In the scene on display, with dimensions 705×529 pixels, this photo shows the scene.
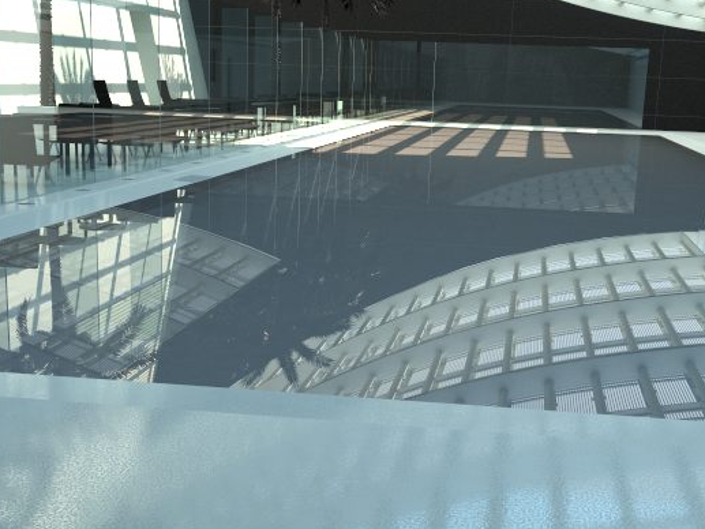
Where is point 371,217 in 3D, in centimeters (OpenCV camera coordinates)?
(21, -51, 1342)

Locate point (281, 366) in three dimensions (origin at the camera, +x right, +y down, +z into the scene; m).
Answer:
(-0.38, 0.55, 6.37)

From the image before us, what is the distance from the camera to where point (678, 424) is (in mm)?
5457

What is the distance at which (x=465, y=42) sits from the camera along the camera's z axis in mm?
42462

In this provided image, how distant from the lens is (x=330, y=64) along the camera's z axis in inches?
1323

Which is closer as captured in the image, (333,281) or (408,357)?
(408,357)

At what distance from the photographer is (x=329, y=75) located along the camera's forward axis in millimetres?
33451

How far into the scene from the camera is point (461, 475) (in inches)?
178

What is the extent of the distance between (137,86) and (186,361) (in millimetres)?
11608

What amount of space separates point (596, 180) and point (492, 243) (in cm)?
861

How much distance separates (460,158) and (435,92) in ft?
58.9

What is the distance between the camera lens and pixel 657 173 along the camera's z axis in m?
21.7

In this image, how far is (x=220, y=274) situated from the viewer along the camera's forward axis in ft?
30.3

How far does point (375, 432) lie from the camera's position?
504 cm

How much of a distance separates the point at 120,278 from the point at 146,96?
9.37 meters

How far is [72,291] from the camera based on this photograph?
27.4 ft

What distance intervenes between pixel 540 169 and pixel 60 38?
9.97 m

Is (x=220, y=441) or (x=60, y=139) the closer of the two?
(x=220, y=441)

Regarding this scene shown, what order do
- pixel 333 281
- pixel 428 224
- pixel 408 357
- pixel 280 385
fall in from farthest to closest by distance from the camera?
pixel 428 224 → pixel 333 281 → pixel 408 357 → pixel 280 385

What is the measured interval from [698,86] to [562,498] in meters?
39.4

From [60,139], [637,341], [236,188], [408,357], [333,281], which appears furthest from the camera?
[236,188]

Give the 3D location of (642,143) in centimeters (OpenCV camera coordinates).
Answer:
(789, -323, 3291)

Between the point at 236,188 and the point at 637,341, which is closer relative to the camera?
the point at 637,341
